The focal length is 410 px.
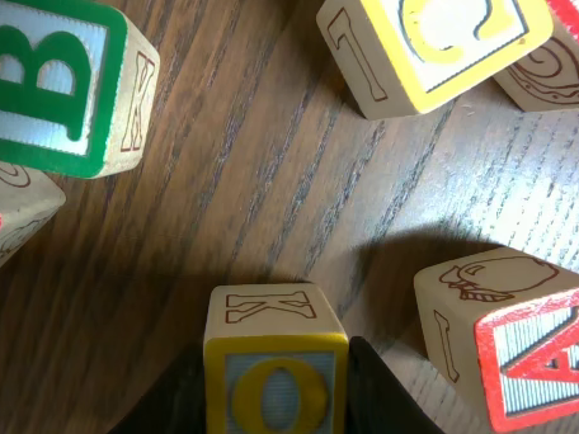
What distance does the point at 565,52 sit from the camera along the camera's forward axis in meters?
0.083

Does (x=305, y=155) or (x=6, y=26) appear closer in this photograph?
(x=6, y=26)

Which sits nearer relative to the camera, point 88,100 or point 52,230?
point 88,100

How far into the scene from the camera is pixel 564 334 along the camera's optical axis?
0.090 m

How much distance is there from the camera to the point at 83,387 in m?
0.110

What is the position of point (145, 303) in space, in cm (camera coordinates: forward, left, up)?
(10.8, 3.9, -2.3)

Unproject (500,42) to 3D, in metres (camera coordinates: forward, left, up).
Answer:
(0.077, -0.038, 0.032)

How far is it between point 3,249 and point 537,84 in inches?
4.96

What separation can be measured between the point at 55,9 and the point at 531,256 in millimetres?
117

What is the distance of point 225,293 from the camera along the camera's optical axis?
101 mm

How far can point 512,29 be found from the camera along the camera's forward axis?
0.252 feet

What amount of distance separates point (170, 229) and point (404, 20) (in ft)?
0.232

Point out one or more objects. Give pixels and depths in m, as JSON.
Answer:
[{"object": "cube", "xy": [536, 352], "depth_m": 0.090}]

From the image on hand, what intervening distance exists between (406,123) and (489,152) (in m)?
0.024

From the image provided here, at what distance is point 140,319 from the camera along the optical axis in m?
0.108

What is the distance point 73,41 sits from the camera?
67 mm

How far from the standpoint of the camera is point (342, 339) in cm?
8.0
